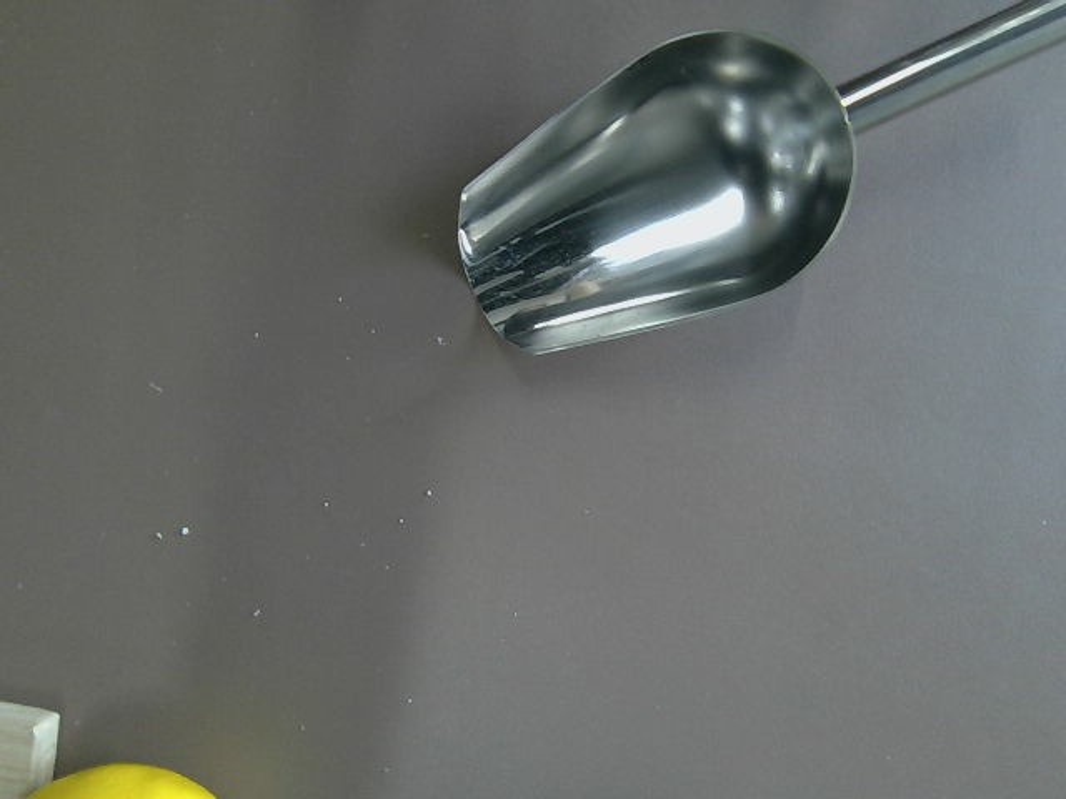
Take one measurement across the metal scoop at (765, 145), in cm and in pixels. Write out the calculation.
True span ~ 8.7 cm
Edges: (692, 35), (828, 239)
Span in pixels = sqrt((828 - 692)**2 + (239 - 35)**2) = 245 px
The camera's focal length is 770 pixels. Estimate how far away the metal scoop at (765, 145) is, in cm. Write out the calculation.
Distance from the camera = focal length * true span / span in pixels = 770 * 8.7 / 245 = 27.3 cm
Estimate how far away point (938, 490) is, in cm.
31.7
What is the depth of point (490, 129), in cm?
31.5
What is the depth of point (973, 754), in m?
0.320
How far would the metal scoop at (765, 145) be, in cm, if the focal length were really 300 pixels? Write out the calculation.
Distance from the camera = focal length * true span / span in pixels = 300 * 8.7 / 245 = 10.7 cm
